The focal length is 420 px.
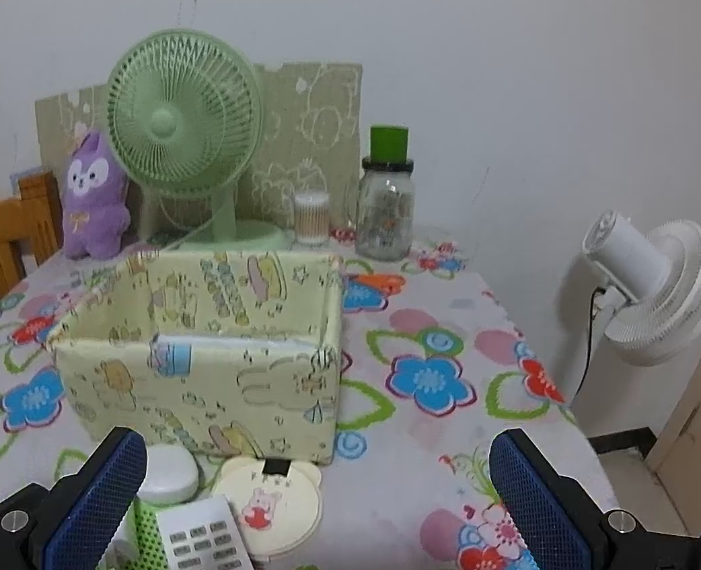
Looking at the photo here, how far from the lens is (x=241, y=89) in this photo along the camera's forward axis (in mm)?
412

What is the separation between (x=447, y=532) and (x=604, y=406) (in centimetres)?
107.8

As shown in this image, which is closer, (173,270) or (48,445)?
(48,445)

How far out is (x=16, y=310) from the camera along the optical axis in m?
0.44

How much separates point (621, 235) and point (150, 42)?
72.5 cm

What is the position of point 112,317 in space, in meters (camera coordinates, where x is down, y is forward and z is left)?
(0.025, 0.303, 0.197)

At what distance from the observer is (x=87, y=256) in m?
0.59

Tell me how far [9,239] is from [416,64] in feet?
2.72

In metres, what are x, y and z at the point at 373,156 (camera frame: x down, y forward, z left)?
(-0.175, 0.545, -0.033)

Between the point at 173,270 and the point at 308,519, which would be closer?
the point at 308,519

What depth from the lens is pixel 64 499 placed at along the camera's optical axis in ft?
0.21

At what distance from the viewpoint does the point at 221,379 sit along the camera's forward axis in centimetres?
22.7

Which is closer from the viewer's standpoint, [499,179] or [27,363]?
[27,363]

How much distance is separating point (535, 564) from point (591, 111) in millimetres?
749

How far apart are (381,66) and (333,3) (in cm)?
13.2

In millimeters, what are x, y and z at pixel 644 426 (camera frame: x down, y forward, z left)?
(454, 1089, -1016)

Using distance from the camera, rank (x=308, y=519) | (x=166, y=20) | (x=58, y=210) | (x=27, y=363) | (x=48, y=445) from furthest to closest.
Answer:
(x=58, y=210), (x=166, y=20), (x=27, y=363), (x=48, y=445), (x=308, y=519)

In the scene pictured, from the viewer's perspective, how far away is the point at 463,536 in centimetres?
21.8

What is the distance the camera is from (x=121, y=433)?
0.309 ft

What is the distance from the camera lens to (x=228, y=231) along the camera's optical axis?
0.59m

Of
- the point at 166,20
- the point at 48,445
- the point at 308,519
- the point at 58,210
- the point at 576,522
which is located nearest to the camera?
the point at 576,522

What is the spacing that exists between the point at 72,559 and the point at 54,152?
79.3 centimetres

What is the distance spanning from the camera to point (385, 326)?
17.27 inches
